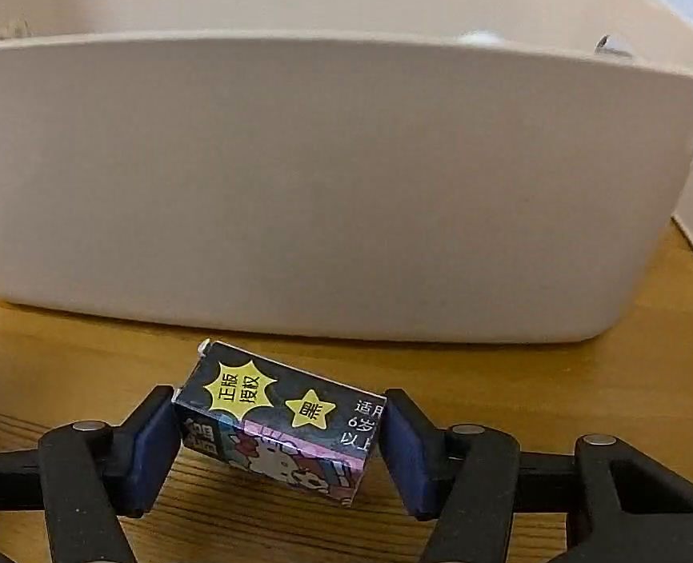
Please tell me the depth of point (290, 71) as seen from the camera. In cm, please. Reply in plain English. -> The distance from the camera to point (290, 71) is 13.3 centimetres.
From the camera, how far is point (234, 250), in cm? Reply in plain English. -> The distance between the lens and point (234, 250) is 17.8 centimetres.
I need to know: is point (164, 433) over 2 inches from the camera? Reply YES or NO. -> YES
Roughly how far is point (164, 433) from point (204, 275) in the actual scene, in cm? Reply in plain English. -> As the crow flies, point (164, 433) to point (204, 275) is 8.2 centimetres.
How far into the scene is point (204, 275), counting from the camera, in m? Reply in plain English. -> Looking through the camera, point (204, 275) is about 0.187 metres away.
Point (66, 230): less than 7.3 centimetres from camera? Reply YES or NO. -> NO
